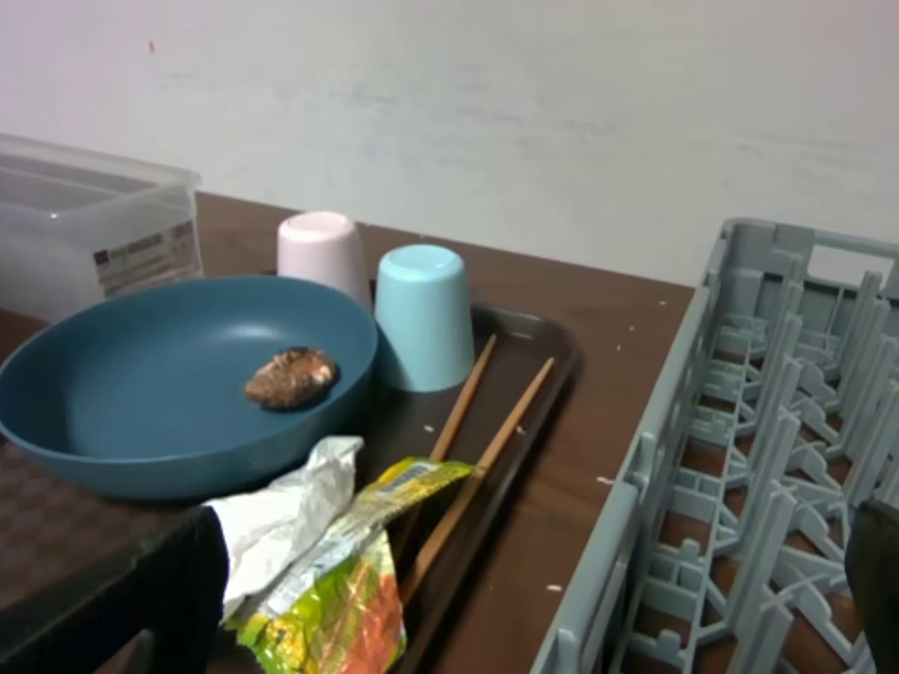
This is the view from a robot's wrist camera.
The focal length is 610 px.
Vertical direction in the photo, the white tissue located at (x=276, y=517) to the large dark blue plate located at (x=118, y=401): up.
Decreasing the gripper's distance from the large dark blue plate located at (x=118, y=401) requires a lateral move to the left.
Horizontally in the image, the large dark blue plate located at (x=118, y=401) is, relative to the white tissue located at (x=276, y=517), to the left.
